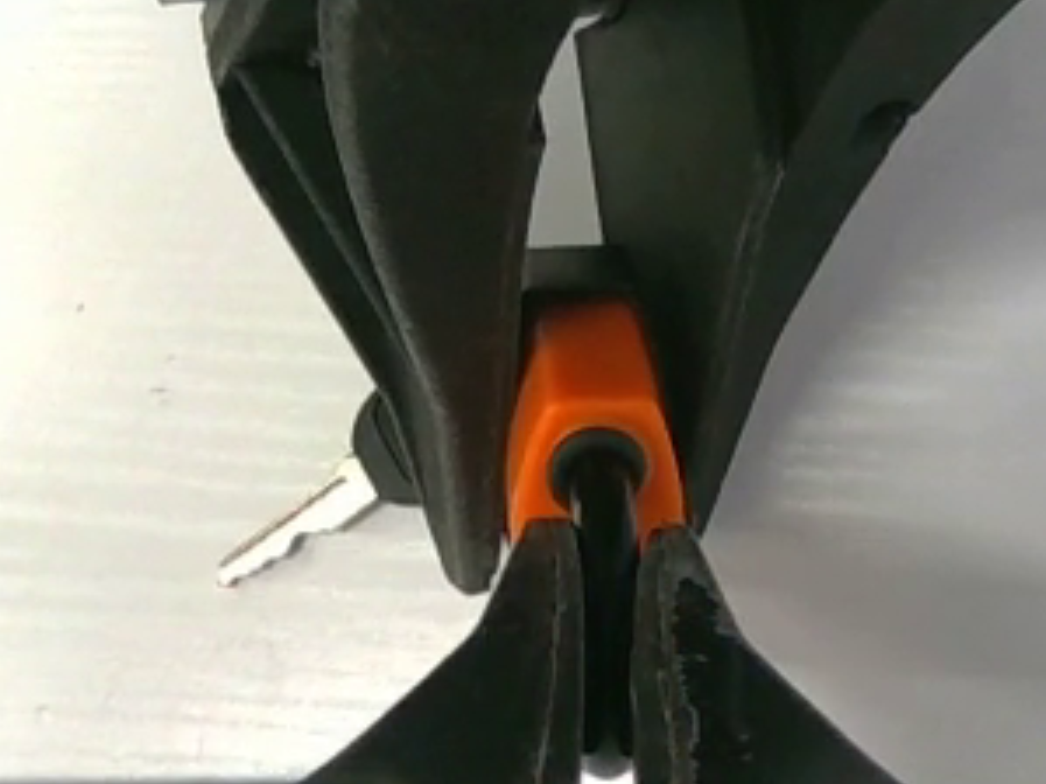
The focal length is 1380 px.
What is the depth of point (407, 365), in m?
0.175
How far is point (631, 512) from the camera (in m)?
0.149
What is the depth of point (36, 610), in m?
0.230
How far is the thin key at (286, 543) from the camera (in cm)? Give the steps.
True span ~ 2.8 cm
Edge pixels: (234, 586), (365, 480)
Span in pixels = sqrt((365 - 234)**2 + (586 - 480)**2) = 169 px
Depth = focal length * true span / span in pixels = 1380 * 2.8 / 169 = 22.9 cm
